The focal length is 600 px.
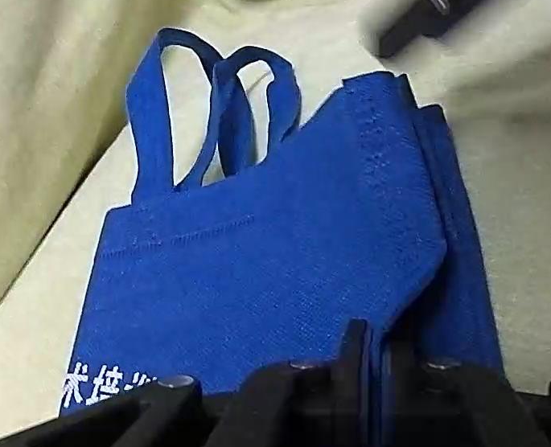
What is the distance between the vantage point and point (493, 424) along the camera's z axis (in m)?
0.081

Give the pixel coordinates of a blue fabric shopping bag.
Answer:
(263, 252)

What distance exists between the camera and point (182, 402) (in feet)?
0.314

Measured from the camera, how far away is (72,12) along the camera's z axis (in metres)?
0.489

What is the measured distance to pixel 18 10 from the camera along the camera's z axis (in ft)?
1.499

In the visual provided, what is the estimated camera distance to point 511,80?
0.240 m

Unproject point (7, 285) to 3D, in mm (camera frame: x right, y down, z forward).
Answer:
(-221, 51, 463)

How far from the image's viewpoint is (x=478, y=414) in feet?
0.276

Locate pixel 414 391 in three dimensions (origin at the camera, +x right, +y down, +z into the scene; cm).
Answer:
(2.4, 3.0, 10.5)

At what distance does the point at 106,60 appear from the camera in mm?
515

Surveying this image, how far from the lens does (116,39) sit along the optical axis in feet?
1.703
